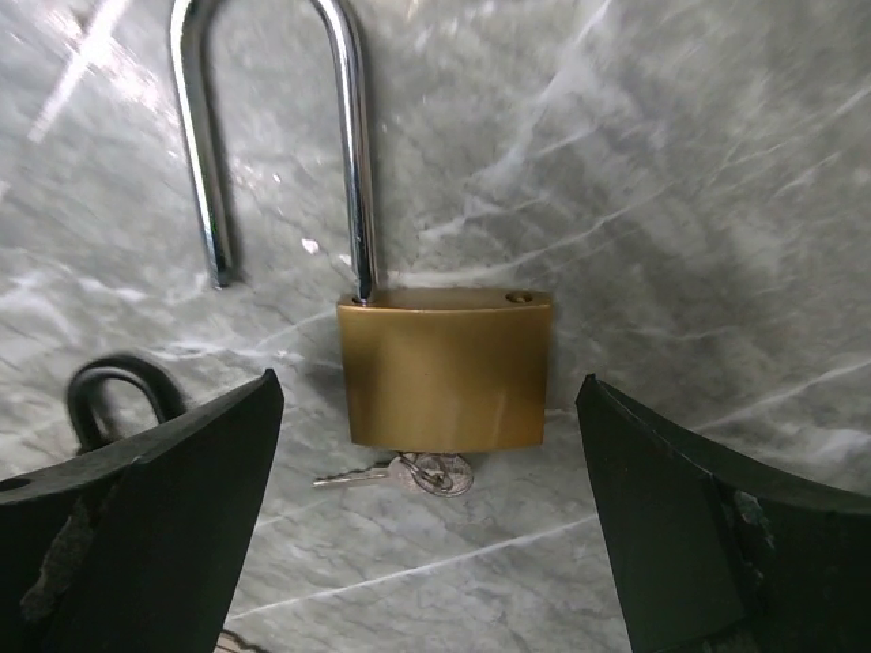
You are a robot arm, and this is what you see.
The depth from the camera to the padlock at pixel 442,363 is 5.7 inches.
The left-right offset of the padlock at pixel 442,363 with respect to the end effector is 0.2 inches to the right.
